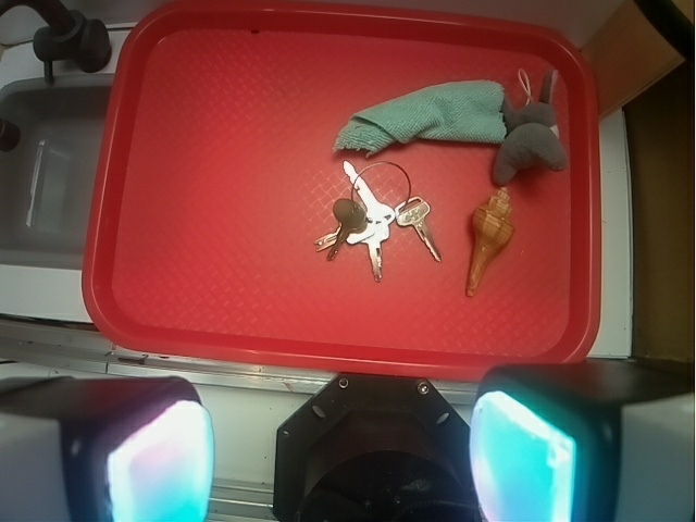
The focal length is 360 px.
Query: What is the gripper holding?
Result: Nothing
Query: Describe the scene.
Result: A red tray holds a bunch of keys on a ring, a rolled green cloth, a gray stuffed toy and a brown spiral shell. A gray sink with a dark faucet is to the left of the tray. Parts of the gripper, with brightly glowing fingertips, show along the bottom.
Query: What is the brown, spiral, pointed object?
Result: A seashell
Query: Estimate how far from the lens the gray animal located at (527, 141) is.
Result: About 27.0 centimeters
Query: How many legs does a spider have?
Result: Eight
